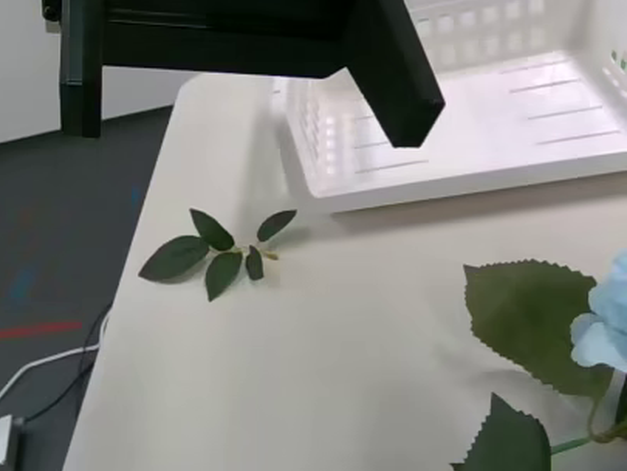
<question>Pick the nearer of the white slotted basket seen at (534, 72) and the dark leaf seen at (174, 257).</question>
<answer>the dark leaf</answer>
